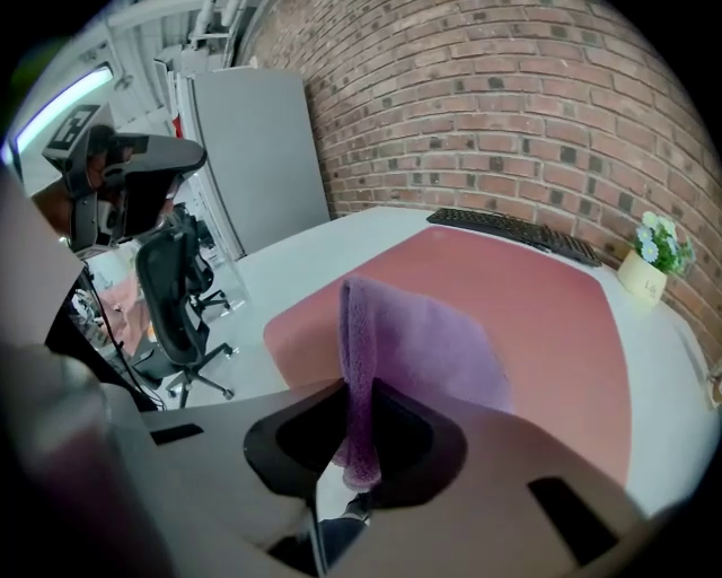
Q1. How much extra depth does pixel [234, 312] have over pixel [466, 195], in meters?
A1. 1.058 m

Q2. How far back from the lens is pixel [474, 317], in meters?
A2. 0.162 m

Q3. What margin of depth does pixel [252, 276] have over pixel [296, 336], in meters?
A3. 0.150 m

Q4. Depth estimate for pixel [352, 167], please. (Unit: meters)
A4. 0.679 m

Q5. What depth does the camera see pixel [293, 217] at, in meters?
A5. 0.751 m

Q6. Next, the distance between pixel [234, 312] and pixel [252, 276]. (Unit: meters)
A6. 1.592 m

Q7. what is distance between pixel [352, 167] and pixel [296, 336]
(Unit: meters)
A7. 0.808 m

